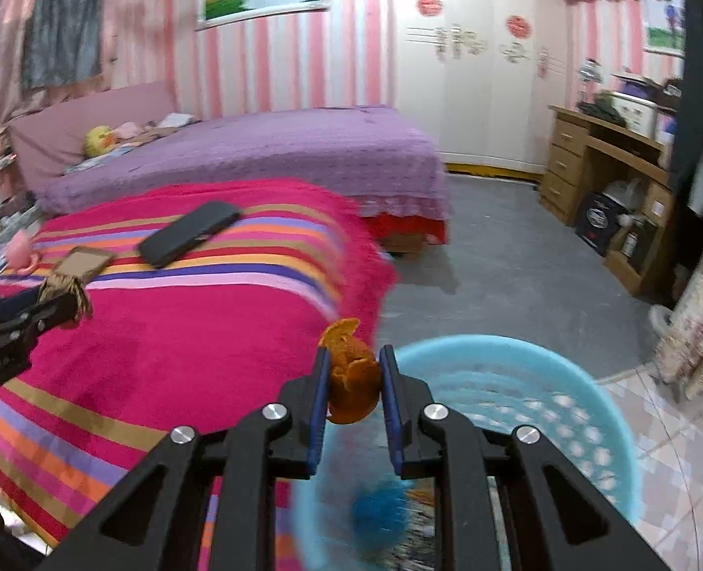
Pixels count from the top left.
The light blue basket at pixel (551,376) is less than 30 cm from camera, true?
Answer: yes
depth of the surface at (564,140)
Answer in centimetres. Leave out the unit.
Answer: 144.6
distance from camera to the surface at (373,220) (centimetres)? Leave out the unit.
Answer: 109.4
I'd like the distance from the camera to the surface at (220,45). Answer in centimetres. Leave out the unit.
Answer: 207.5
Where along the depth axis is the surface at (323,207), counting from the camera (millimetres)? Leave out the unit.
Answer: 456
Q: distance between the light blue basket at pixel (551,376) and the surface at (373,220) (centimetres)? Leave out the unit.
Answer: 93.8
